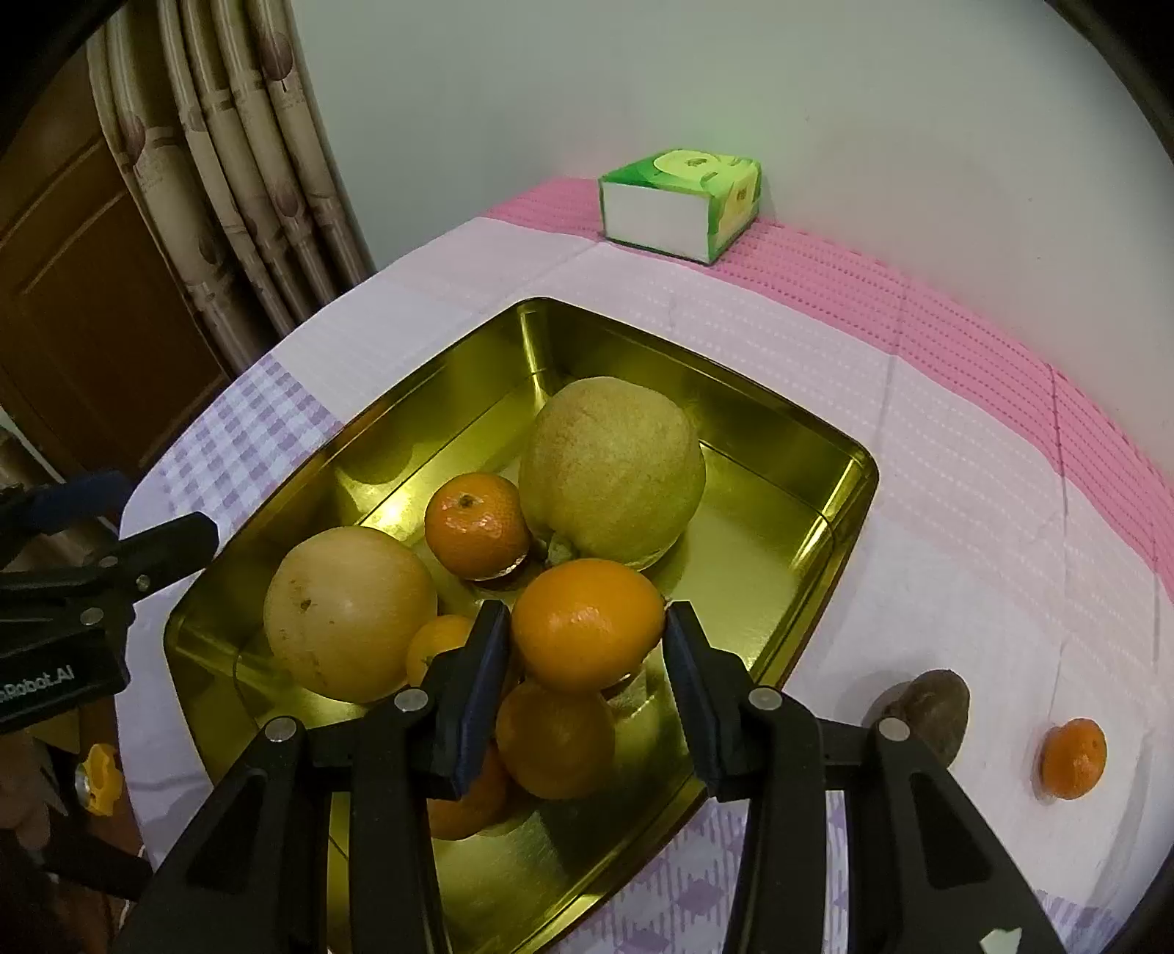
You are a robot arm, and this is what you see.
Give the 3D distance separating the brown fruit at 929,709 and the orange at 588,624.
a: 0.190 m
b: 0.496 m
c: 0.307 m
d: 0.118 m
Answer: d: 0.118 m
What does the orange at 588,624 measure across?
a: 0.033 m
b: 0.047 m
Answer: a: 0.033 m
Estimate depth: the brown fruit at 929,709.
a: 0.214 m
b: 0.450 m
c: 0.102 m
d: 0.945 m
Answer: c: 0.102 m
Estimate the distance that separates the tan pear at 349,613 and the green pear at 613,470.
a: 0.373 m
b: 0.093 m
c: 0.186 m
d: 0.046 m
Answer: b: 0.093 m
